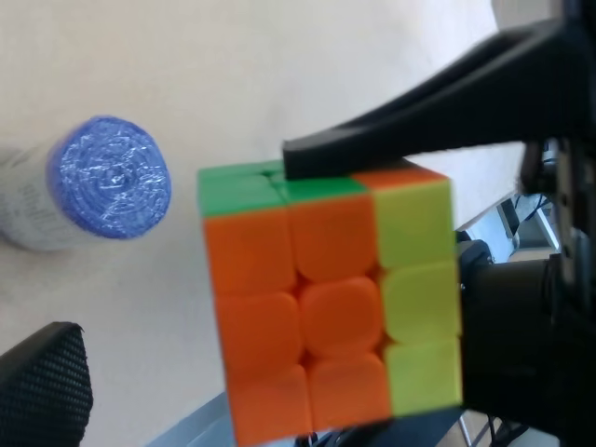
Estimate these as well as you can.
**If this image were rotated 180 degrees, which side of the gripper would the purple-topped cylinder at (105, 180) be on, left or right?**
right

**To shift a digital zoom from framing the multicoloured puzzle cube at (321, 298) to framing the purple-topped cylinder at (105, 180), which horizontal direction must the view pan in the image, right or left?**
left

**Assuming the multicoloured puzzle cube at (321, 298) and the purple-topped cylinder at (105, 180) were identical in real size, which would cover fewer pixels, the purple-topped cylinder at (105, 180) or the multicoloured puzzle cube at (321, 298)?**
the purple-topped cylinder

